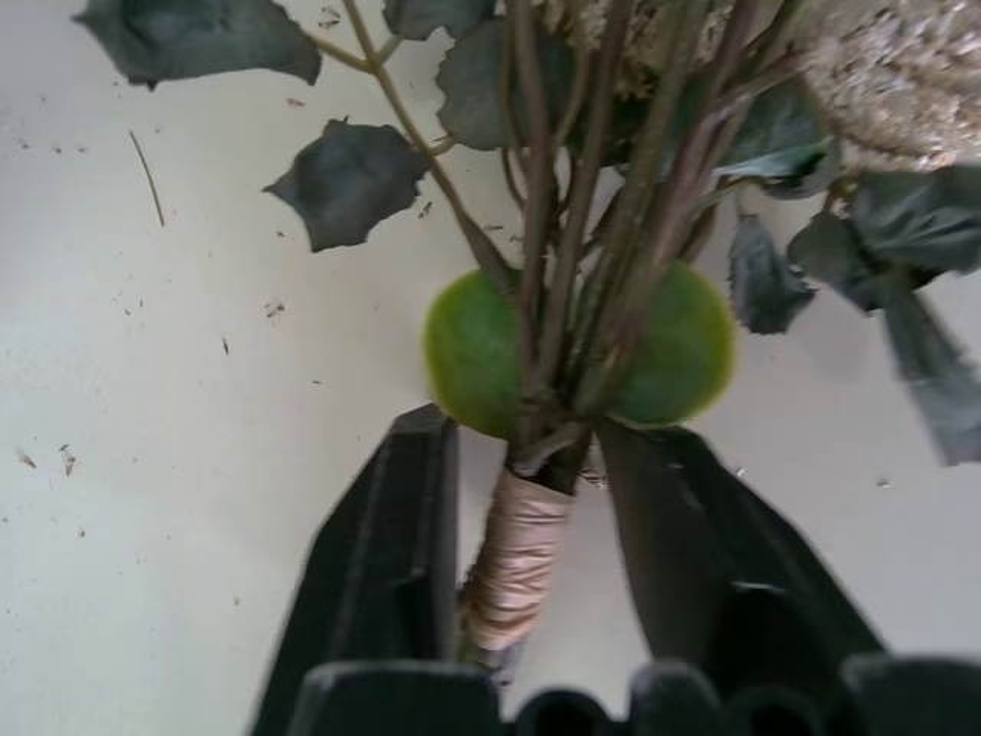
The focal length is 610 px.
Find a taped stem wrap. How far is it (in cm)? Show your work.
Location: (515, 558)
Endpoints: (479, 554), (550, 576)
Span in pixels = √((550 − 479)² + (576 − 554)²) = 74 px
Real span ≈ 1.2 cm
Depth = focal length × real span / span in pixels = 610 × 1.2 / 74 = 9.9 cm
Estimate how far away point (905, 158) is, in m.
0.087
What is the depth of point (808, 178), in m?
0.086
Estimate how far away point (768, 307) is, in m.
0.098
